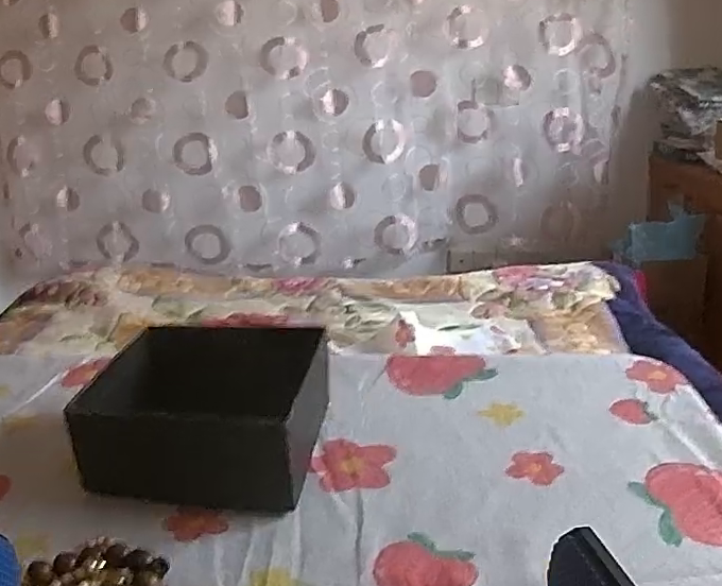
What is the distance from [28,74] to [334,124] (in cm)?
108.0

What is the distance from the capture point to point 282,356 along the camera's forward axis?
16.46 inches

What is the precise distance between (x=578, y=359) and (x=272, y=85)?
1.76 metres

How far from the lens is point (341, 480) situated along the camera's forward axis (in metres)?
0.35

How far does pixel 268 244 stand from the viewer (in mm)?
2204

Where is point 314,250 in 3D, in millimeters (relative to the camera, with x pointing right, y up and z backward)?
(-155, 146, -2216)

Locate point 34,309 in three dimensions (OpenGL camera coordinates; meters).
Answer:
(-0.704, -0.026, -1.294)

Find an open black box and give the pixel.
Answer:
(205, 416)

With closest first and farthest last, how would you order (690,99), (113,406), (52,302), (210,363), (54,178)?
(113,406) < (210,363) < (52,302) < (690,99) < (54,178)

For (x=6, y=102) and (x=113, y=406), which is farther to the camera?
(x=6, y=102)

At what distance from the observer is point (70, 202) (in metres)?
2.12

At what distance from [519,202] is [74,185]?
152.3 centimetres

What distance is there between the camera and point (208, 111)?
6.743 ft

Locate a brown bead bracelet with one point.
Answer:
[75,579]

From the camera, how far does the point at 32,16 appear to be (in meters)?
1.91

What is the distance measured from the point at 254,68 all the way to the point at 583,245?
1255 mm

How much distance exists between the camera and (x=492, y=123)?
208.7cm

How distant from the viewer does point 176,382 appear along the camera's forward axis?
42.5 centimetres

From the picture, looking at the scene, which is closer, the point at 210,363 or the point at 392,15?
the point at 210,363
